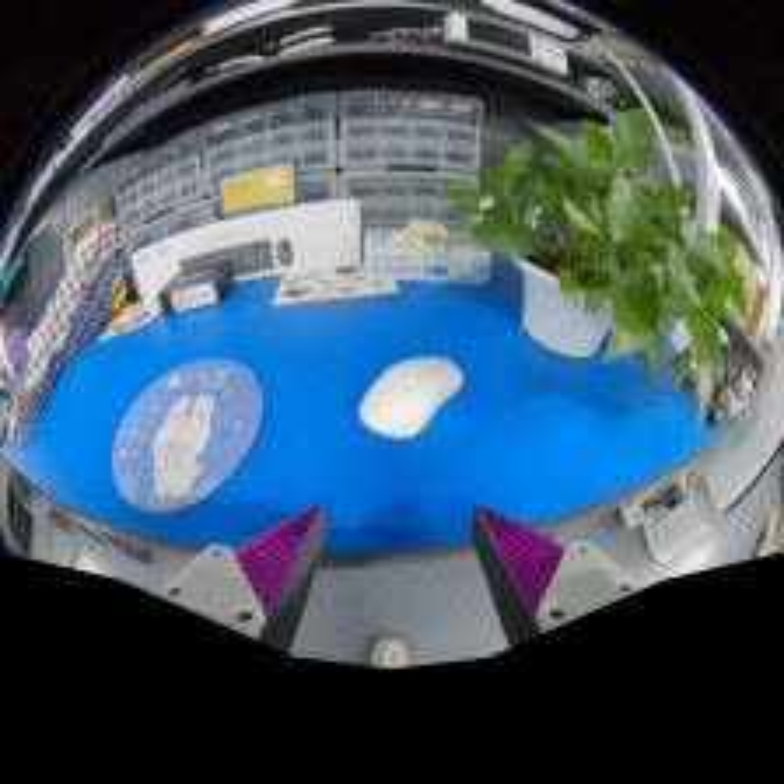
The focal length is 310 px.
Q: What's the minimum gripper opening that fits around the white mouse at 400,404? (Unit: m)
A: 0.055 metres
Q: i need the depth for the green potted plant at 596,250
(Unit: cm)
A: 23.7 centimetres
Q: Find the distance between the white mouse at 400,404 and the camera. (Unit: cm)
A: 26.8 centimetres
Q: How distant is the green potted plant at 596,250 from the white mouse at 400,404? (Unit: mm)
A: 258 millimetres
